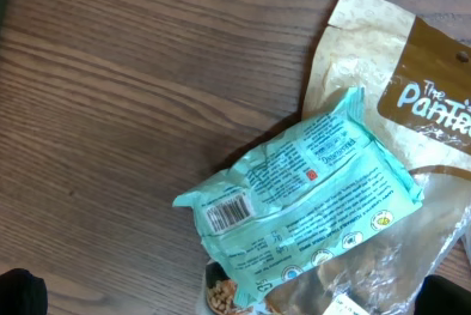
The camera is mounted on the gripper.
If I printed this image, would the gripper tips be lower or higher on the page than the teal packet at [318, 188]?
In the image, the gripper tips appear lower than the teal packet at [318, 188].
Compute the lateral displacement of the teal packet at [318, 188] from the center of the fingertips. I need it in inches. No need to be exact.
2in right, roughly.
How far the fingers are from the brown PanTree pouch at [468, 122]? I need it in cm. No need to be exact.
Looks like 18cm.
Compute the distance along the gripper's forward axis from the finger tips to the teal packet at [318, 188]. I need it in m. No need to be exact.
Something like 0.11m.
